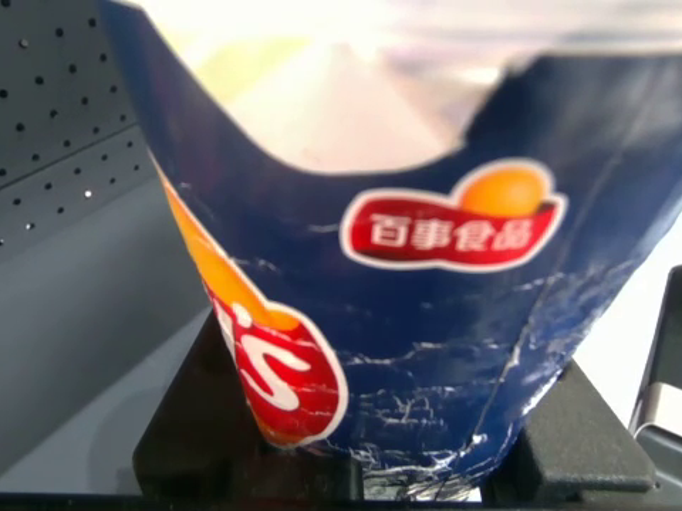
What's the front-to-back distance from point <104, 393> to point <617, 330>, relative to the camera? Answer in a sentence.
Point <617, 330> sits 19.1 cm further back.

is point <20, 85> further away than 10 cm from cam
Yes

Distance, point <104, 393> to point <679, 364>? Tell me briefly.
~46.2 cm

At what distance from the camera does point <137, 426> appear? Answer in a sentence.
That's 25.8 cm.

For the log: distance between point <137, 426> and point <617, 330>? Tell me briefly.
Roughly 43.6 cm.

